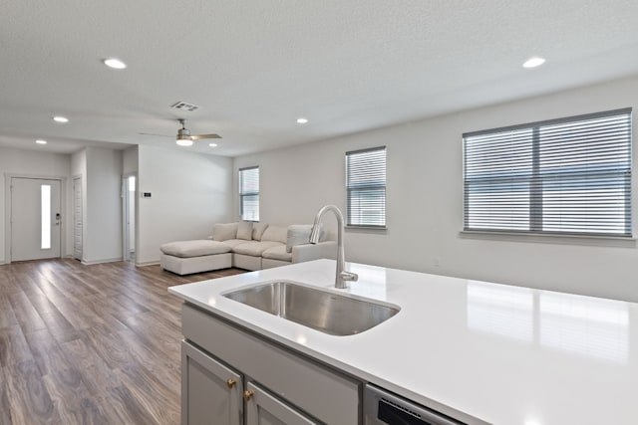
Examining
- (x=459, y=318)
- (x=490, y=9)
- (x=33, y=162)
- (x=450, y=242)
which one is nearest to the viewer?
(x=459, y=318)

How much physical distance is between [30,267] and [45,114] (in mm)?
4022

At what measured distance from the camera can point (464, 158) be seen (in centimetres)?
431

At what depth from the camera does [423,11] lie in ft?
6.77

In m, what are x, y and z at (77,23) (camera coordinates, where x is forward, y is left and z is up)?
(2.17, 1.65, 1.29)

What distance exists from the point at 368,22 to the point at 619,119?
2.99 metres

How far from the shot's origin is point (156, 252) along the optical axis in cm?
677

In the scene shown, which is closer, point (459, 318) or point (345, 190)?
point (459, 318)

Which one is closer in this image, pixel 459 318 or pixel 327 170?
pixel 459 318

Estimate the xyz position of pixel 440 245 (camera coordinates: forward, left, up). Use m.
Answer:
(4.52, -1.72, -0.47)

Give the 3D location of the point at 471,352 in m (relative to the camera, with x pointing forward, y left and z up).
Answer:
(0.88, -0.42, -0.39)

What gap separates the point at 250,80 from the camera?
3.17m

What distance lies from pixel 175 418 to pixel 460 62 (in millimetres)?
3395

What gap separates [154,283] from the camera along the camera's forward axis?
5.16 m

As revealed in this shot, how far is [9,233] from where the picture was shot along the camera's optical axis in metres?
7.03

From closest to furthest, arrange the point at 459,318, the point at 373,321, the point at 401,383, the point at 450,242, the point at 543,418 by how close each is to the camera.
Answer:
the point at 543,418 < the point at 401,383 < the point at 459,318 < the point at 373,321 < the point at 450,242

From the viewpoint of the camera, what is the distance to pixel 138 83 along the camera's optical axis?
10.5ft

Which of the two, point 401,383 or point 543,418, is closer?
point 543,418

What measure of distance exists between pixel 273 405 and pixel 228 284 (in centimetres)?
72

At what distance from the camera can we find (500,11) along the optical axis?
2062 millimetres

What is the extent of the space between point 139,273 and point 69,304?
6.16 ft

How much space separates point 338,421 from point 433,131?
4384 mm

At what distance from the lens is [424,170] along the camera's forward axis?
15.3 feet
